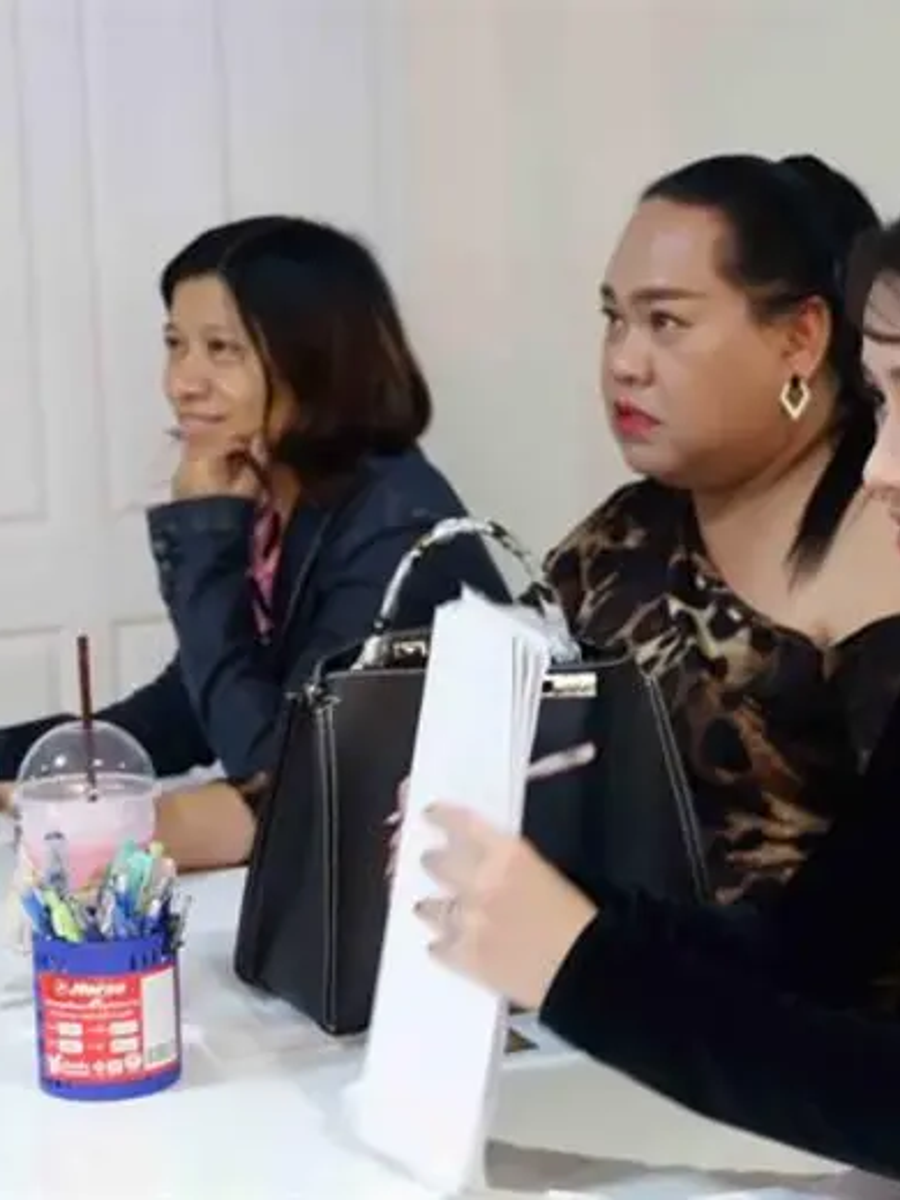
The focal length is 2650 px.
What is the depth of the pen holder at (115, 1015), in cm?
154.0
